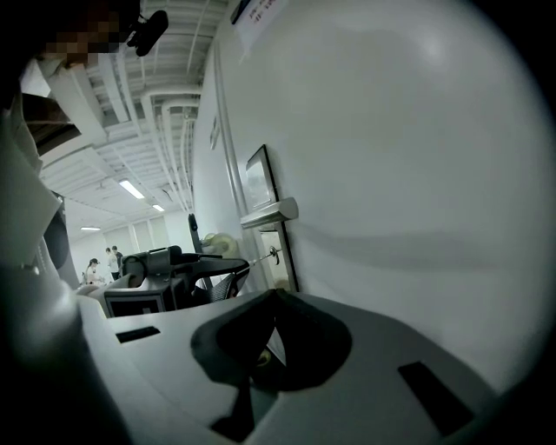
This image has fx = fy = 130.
[request] Distance of pixel column 327, row 248 relative to pixel column 272, row 133? Use millimeters. Tell me briefly.
[reply] About 197 millimetres, straight-line.
[request] Pixel column 389, row 202 and pixel column 180, row 183: distance? Use millimeters. Tell me briefly.
[reply] I get 3316 millimetres.
[request] Which one's nearer, pixel column 301, row 119 or pixel column 180, row 183? Tell me briefly.
[reply] Pixel column 301, row 119 sits closer.
[request] Pixel column 272, row 133 is how far from the camera? Use millimeters. Tell me briefly.
[reply] Depth: 189 millimetres.
[request] Which is closer to where the photo was taken from, pixel column 308, row 152 or pixel column 389, row 202? Tell me briefly.
[reply] Pixel column 389, row 202 is nearer the lens.
[request] Say whether pixel column 383, row 299 is located less than 60 millimetres from the camera that shot this. (Y/N)
[reply] N
[request] Please tell me the depth of pixel column 327, row 248 as seen from the camera. Use millimeters. Tell me briefly.
[reply] The depth is 164 millimetres.
